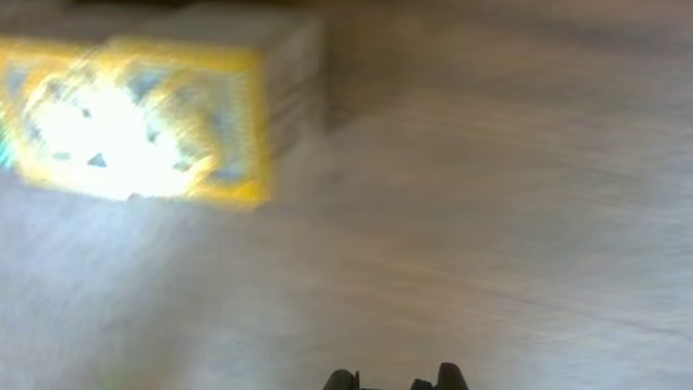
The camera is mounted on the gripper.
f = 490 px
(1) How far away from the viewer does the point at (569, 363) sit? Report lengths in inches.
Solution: around 5.5 inches
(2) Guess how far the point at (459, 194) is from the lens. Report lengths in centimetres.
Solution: around 11.9 centimetres
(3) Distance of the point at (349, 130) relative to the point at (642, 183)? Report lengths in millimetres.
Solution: around 67 millimetres
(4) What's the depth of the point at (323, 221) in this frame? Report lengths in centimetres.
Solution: around 13.6 centimetres
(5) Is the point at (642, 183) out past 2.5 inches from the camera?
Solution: yep
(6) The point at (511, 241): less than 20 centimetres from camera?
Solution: yep
